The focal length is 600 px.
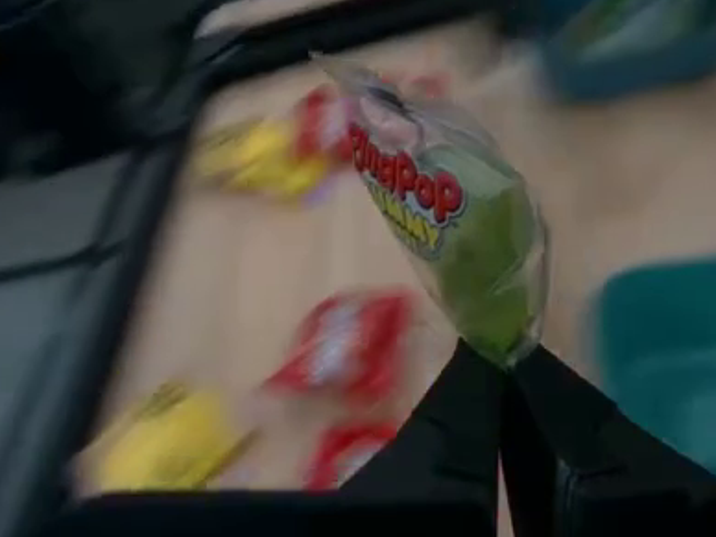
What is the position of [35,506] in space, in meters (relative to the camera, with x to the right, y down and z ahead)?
(-0.162, 0.121, 0.327)

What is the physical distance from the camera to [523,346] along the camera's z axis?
3.76 inches

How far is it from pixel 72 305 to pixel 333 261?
1652mm

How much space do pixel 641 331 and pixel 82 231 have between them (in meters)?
2.086

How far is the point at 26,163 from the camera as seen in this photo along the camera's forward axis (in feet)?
7.896

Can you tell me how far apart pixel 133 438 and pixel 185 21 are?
9.075 ft

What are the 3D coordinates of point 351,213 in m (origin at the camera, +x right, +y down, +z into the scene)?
(-0.003, -0.038, 0.413)

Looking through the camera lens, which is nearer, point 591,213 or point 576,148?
point 591,213

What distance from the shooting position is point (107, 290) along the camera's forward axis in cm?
42.0

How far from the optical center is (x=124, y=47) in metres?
2.757

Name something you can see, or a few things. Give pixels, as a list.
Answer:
- green ring pop packet (454,214)

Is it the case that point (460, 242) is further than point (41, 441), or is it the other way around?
point (41, 441)

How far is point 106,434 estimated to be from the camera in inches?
14.26

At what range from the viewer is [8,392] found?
1694 millimetres

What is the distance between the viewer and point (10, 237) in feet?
7.221

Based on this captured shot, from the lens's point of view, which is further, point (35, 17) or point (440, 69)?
point (35, 17)

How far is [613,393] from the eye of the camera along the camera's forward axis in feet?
0.846

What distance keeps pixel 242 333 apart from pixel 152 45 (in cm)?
264.6
